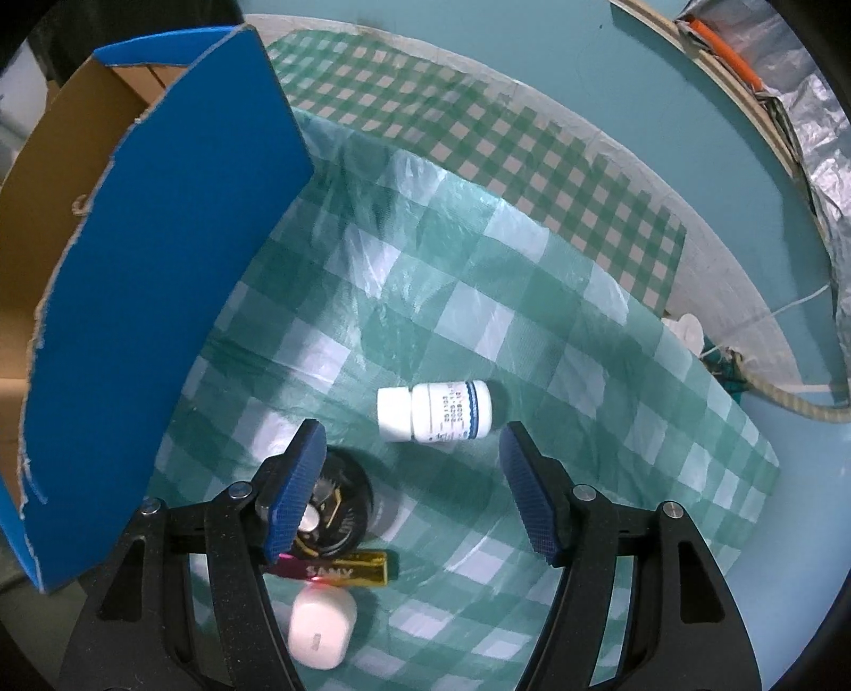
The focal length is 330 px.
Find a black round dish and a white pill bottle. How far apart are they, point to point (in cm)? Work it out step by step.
Black round dish: pixel (340, 513), depth ≈ 13.0 cm
White pill bottle: pixel (434, 412), depth ≈ 13.8 cm
Gap across the image ≈ 6.2 cm
Depth gap = 13.8 - 13.0 = 0.8 cm
Straight-line distance = √(gap across the image² + depth gap²) = √(6.2² + 0.8²) = 6.3 cm
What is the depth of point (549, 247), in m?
0.17
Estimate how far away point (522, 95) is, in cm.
50.6
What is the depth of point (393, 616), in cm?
15.0
